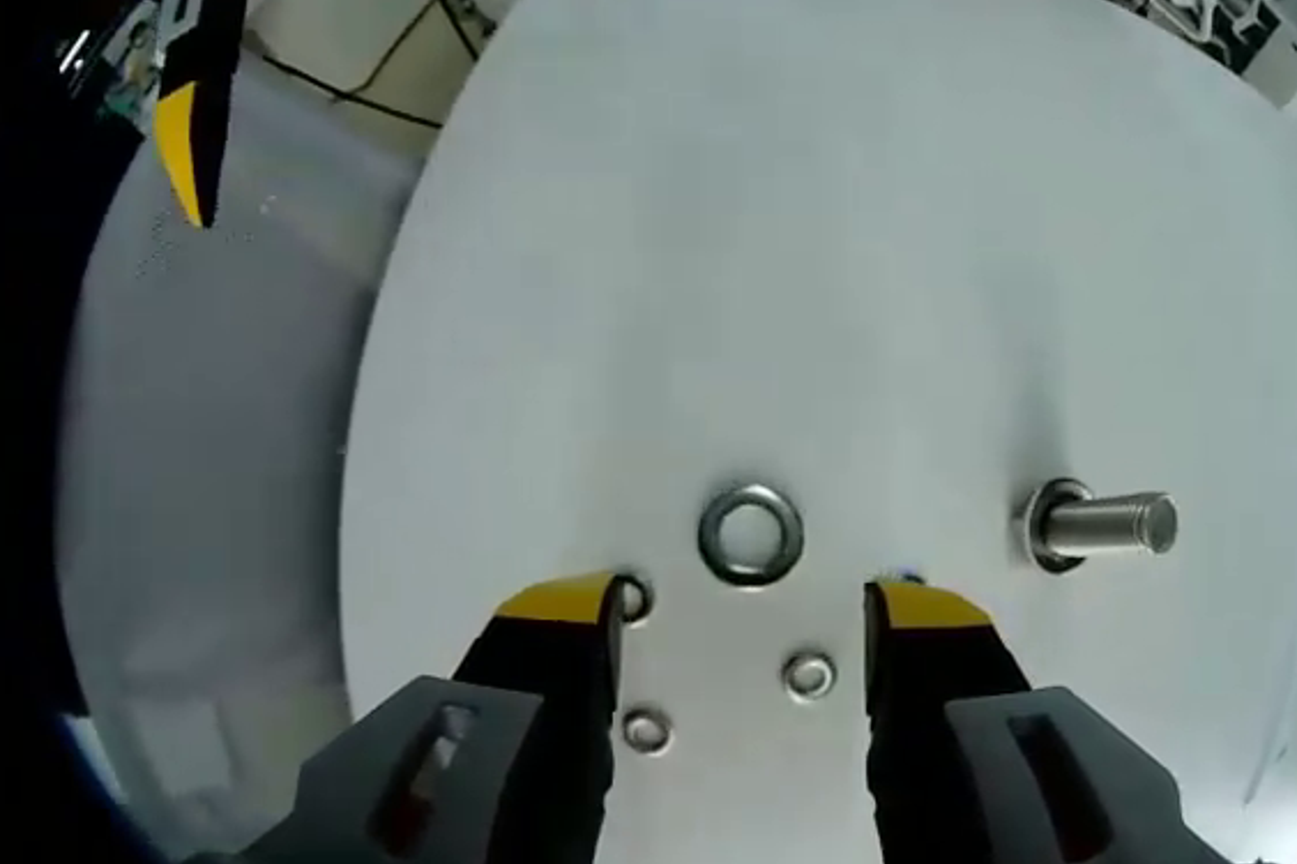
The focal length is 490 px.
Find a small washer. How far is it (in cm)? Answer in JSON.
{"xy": [742, 574], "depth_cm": 15.3}
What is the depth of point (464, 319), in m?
0.19
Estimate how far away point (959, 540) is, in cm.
15.2
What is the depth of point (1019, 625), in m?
0.14
